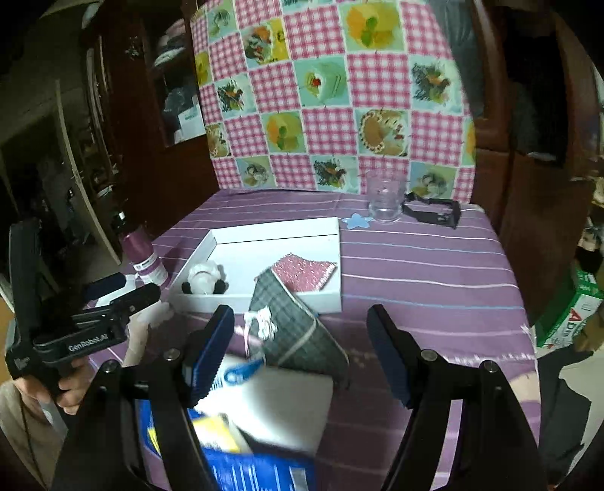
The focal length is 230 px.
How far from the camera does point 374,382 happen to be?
206 millimetres

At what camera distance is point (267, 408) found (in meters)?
0.15

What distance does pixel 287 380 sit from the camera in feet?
0.58

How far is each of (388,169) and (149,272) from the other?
1.856 ft

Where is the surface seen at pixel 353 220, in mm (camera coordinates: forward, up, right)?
(483, 61, 115)

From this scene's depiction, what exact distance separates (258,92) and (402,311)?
569mm

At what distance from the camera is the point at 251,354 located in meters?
0.21

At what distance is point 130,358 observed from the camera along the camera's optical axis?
0.26m

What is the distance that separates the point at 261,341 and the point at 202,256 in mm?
281

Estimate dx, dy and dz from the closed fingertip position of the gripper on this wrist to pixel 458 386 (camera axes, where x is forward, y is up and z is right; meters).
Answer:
(-0.074, -0.011, 0.054)

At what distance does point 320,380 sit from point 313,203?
0.47 m

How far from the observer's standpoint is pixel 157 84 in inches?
24.56

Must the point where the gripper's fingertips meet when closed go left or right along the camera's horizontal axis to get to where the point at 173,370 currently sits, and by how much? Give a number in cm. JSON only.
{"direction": "left", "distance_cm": 4.5}

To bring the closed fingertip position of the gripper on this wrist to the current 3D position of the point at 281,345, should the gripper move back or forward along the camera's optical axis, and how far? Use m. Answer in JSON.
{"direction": "forward", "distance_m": 0.082}

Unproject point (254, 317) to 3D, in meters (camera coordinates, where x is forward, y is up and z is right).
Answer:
(0.225, -0.069, -0.045)

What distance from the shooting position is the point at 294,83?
1.411ft

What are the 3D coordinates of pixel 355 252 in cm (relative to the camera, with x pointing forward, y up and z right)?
(39.4, -0.6, 9.8)

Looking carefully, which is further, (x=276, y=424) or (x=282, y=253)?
(x=282, y=253)

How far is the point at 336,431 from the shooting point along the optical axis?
0.559 ft

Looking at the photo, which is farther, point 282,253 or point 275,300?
point 282,253

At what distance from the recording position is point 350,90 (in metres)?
0.40

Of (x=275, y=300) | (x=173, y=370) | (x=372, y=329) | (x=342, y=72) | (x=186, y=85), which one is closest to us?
(x=173, y=370)

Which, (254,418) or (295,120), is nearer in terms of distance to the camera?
(254,418)

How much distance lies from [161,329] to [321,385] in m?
0.28

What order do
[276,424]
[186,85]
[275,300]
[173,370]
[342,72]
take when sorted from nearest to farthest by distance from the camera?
[173,370], [276,424], [275,300], [342,72], [186,85]

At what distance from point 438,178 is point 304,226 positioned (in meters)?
0.34

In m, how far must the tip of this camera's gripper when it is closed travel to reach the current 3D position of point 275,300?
0.10
